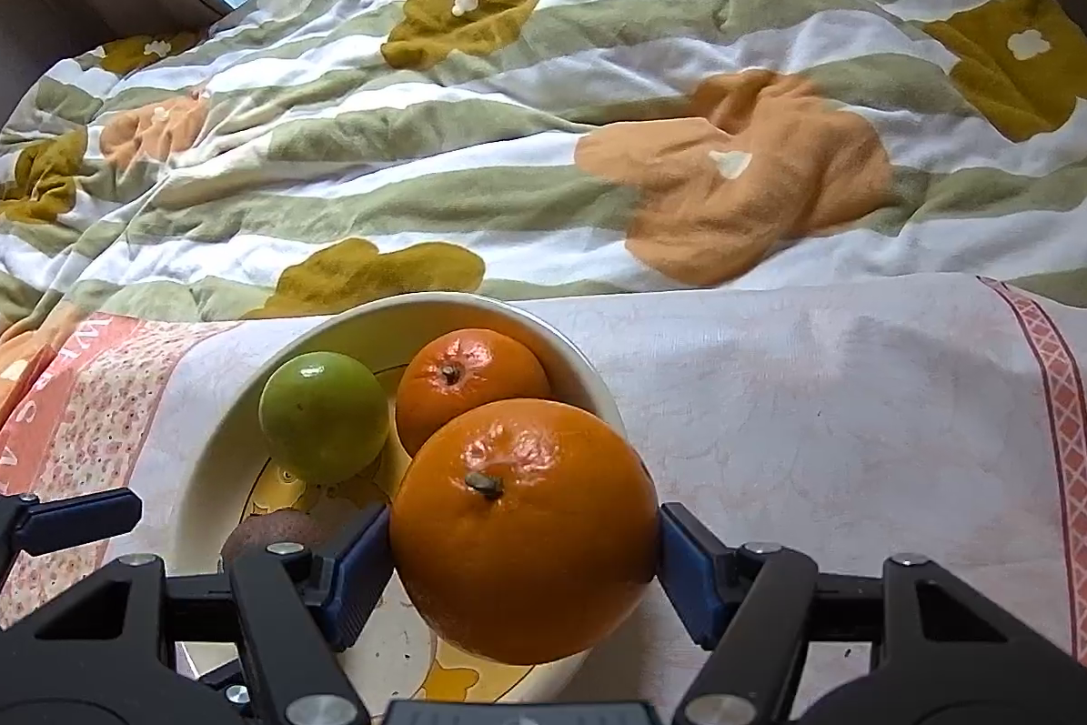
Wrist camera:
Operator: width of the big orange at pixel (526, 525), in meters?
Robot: 0.051 m
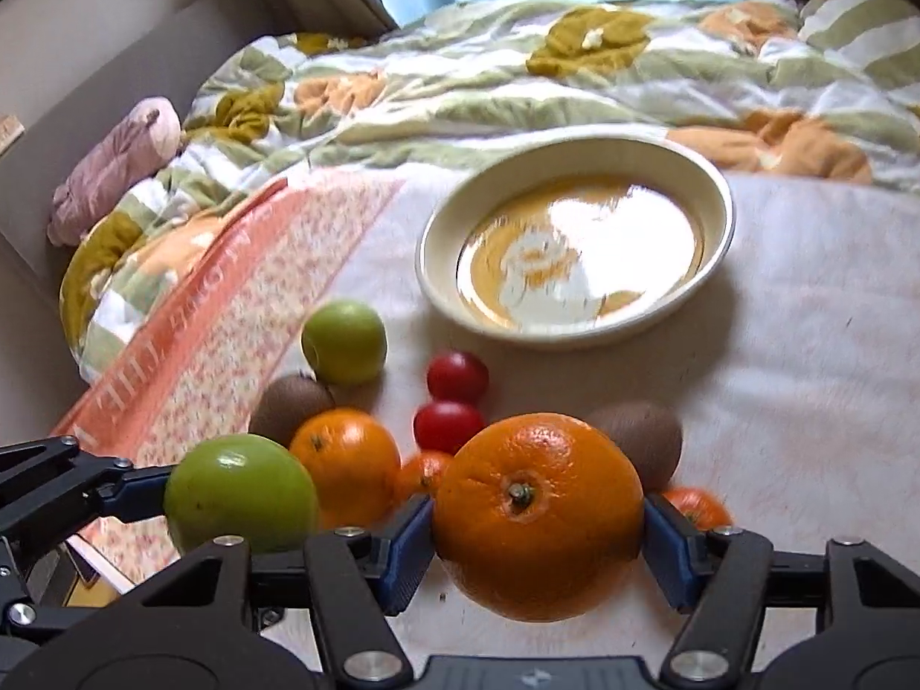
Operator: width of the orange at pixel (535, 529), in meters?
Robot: 0.048 m
